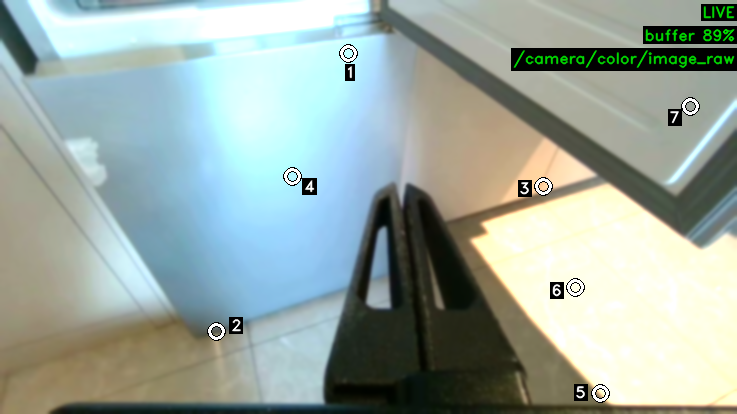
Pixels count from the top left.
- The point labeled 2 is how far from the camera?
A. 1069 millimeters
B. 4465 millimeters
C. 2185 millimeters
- A.
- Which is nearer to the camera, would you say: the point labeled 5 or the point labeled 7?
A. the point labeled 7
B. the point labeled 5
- A.
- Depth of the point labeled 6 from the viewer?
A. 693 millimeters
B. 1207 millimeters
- B.
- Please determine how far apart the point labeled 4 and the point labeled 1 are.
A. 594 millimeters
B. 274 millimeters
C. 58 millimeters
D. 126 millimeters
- B.
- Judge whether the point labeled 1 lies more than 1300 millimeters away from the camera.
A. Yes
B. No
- B.
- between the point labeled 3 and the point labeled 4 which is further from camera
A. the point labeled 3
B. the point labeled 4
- A.
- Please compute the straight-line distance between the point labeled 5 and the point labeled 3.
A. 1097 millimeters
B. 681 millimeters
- B.
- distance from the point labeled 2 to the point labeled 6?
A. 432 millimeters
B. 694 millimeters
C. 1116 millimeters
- C.
